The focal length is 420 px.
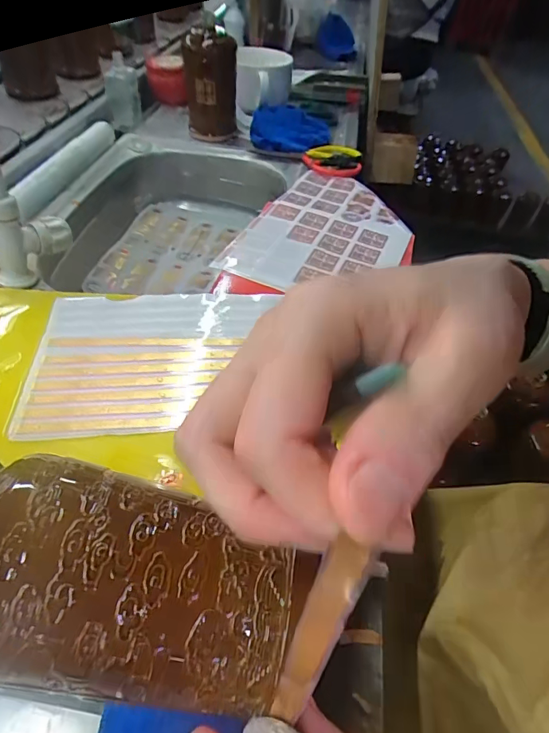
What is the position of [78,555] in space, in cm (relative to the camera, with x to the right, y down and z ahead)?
(-7.7, 7.4, 16.4)

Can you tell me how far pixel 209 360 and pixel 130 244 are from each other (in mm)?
397

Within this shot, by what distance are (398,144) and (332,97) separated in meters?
0.20

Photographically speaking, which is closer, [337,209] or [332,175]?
[337,209]

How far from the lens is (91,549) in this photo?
0.546 ft

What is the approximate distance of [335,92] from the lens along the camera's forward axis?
3.347ft

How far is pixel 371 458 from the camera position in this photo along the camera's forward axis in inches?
3.64

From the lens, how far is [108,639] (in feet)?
0.52

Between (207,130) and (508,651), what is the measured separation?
856mm

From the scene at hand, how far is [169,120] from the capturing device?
843 mm

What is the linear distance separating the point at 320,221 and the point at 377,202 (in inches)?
5.18

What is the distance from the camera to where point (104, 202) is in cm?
84.0

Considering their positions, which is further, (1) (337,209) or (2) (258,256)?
(1) (337,209)

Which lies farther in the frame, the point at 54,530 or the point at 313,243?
the point at 313,243

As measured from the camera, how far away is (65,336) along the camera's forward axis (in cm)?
41.6

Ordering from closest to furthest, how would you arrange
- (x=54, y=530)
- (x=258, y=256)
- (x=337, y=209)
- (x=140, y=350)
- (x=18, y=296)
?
(x=54, y=530) → (x=140, y=350) → (x=18, y=296) → (x=258, y=256) → (x=337, y=209)

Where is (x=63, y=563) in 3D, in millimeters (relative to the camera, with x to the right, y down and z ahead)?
(-81, 76, 162)

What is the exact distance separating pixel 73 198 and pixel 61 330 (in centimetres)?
29.4

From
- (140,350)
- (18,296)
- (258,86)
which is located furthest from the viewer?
(258,86)

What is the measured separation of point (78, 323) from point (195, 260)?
0.934 feet

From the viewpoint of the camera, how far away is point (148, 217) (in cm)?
75.5

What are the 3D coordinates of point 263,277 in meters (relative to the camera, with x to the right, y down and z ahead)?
(-0.013, -0.106, 0.502)

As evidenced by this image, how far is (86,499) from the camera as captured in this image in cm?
18.1
